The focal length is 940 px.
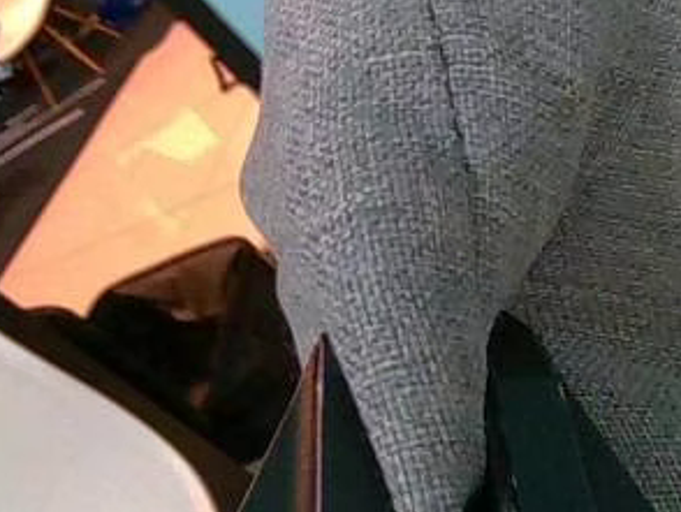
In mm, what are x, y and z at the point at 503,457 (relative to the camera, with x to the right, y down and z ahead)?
(13, 16, 75)

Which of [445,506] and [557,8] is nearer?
[445,506]

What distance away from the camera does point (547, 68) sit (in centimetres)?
9.9

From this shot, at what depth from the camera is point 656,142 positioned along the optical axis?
0.381 feet

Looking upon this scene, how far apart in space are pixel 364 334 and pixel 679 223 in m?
0.054

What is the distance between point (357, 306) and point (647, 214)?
0.050 meters

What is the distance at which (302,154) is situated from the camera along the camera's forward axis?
0.096 metres

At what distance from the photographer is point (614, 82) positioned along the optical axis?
4.43 inches

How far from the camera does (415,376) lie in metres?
0.078

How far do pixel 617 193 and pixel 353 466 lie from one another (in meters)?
0.056

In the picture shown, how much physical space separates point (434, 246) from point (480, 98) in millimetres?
18

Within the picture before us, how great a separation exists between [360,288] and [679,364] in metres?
0.048

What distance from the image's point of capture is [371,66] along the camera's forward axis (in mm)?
94

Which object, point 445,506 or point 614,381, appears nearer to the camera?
point 445,506

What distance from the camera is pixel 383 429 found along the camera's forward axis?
77mm

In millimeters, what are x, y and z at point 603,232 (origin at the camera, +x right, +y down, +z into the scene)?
(31, -3, 112)

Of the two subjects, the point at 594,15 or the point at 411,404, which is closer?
the point at 411,404

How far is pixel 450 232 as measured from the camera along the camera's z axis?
0.084 meters

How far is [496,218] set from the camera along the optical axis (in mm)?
88

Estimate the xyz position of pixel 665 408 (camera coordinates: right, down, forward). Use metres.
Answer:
(0.037, 0.017, 0.107)

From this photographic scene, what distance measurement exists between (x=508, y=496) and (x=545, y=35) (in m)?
0.051
